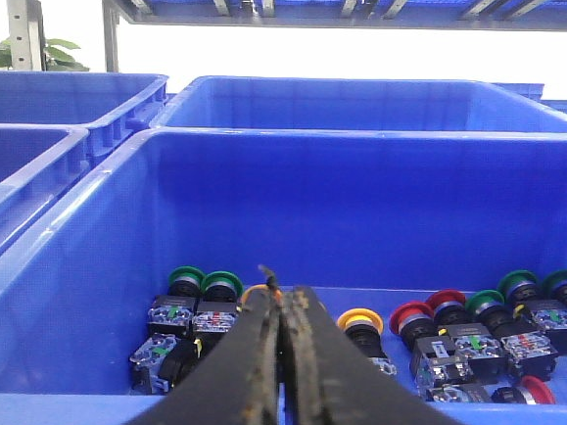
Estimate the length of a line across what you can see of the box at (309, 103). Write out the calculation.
Physical span ≈ 42.3 cm
Edges: (171, 99), (547, 110)
Span in the image = √((547 - 171)² + (110 - 99)²) = 376 px
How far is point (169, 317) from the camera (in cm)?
39.2
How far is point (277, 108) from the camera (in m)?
0.697
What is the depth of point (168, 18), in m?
1.510
